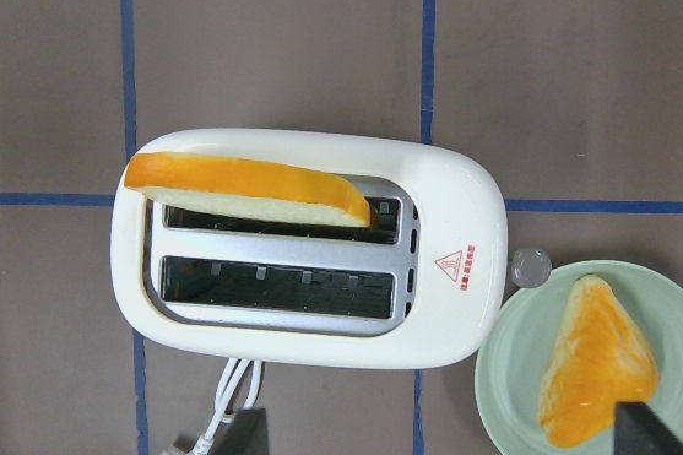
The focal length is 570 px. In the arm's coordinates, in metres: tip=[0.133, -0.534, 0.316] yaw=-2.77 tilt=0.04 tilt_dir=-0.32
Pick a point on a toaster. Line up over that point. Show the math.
Toaster: pixel (305, 248)
Where the gripper would land: (426, 299)
Gap right in the picture ~ -0.066 m
Gap up in the picture ~ 0.028 m
Picture right, in the arm's axes = (cos(yaw), sin(yaw)) = (cos(-2.77), sin(-2.77)) = (-0.932, -0.363)
Picture up, in the arm's axes = (-sin(yaw), cos(yaw)) = (0.363, -0.932)
Move = gap right * picture right + gap up * picture up = -0.066 * (-0.932, -0.363) + 0.028 * (0.363, -0.932) = (0.072, -0.002) m
New position = tip + move = (0.133, -0.534) + (0.072, -0.002) = (0.205, -0.536) m
Distance to move = sqrt(0.072**2 + (-0.002)**2) = 0.072 m
Already lined up (within 0.02 m)? 0.072 >= 0.02, so no
